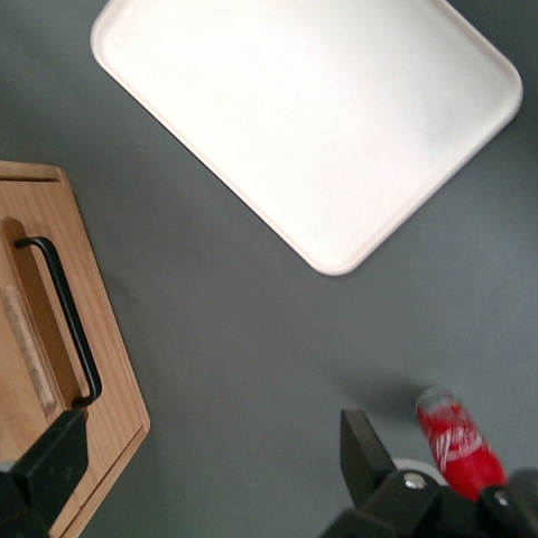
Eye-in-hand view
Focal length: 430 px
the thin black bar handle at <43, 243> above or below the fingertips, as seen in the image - Above
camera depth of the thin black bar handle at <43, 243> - 391 mm
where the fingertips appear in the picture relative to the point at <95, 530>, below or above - Above
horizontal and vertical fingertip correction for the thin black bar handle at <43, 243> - Left by 167 mm; up by 46 mm
